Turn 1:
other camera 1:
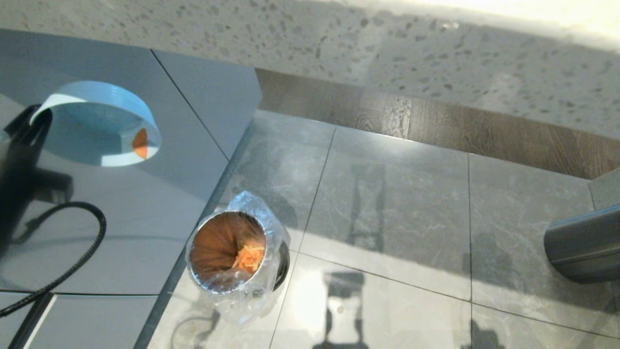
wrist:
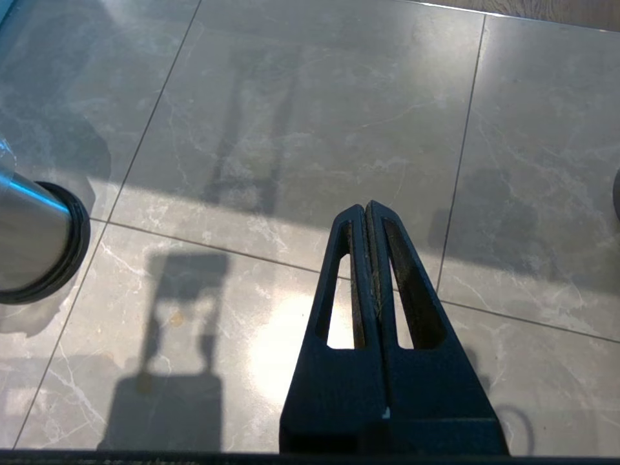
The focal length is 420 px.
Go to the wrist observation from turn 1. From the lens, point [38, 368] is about 692 millimeters away.
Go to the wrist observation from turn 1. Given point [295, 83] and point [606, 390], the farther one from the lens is point [295, 83].
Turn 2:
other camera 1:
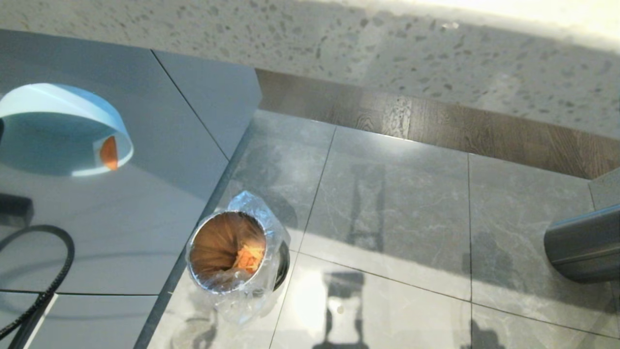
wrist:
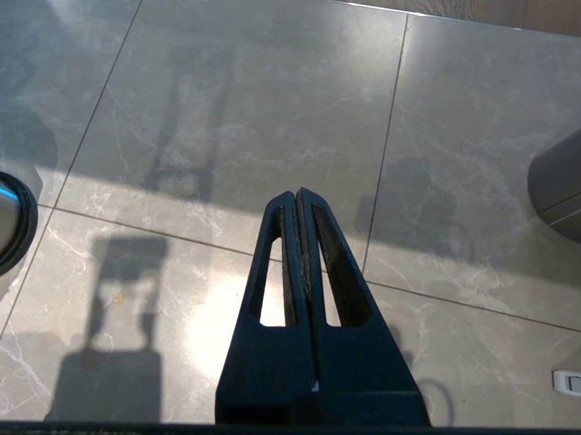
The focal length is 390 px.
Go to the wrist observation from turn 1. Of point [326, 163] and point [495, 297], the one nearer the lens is point [495, 297].
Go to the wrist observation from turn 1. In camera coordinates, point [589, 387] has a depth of 585 millimeters.
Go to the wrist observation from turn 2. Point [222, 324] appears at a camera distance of 646 millimeters.
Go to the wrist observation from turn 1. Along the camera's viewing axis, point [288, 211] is 724 millimeters out.
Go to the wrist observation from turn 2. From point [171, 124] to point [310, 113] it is 276 millimeters.
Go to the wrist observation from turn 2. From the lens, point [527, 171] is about 728 millimeters away.
